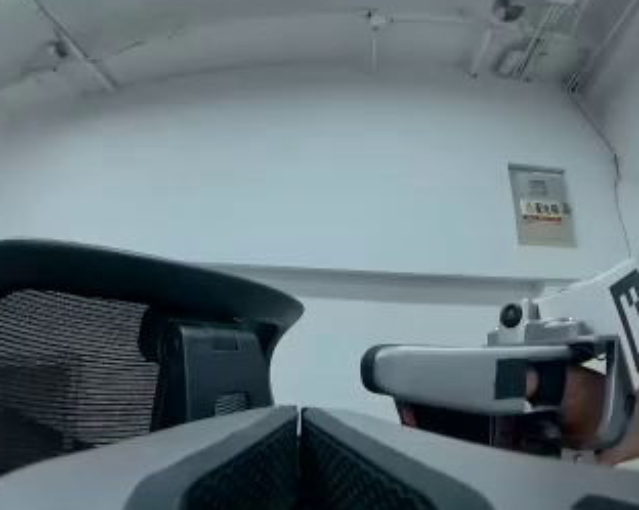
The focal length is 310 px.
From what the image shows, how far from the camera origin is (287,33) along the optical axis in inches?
91.48

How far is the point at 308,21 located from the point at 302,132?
949 mm

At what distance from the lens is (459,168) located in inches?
89.63

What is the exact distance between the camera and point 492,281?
2.121 meters

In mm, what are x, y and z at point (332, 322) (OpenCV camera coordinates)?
(95, 470, 2112)

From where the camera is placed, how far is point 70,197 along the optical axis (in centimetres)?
238.4

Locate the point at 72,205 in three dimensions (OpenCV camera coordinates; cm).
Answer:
(-227.2, -47.7, 236.3)

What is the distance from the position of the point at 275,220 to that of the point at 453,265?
132.6 cm

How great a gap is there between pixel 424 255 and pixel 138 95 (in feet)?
10.024

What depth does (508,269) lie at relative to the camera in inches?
82.47

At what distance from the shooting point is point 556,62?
2218 mm

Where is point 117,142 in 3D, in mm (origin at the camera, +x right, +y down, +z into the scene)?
(-1886, -1086, 2500)

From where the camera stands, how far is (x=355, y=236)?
2.198 meters

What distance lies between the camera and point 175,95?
2.592m

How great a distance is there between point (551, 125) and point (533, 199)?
0.831 metres

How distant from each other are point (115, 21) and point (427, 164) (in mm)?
2943

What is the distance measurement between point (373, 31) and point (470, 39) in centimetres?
83.2

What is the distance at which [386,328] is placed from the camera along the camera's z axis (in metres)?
2.089
